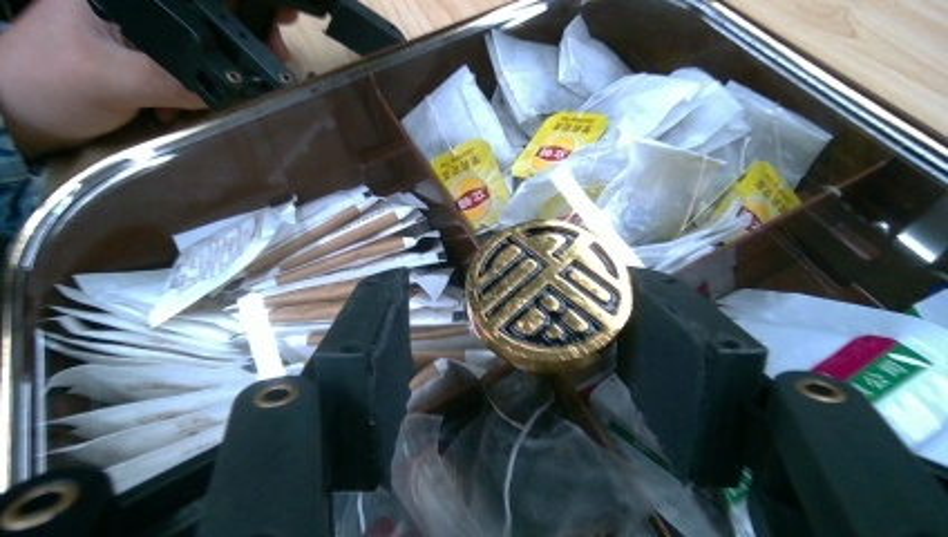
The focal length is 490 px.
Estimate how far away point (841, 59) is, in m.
0.248
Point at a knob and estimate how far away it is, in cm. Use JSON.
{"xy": [548, 294], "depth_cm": 9.2}
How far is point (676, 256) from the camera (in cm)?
13.4
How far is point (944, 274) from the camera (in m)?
0.147
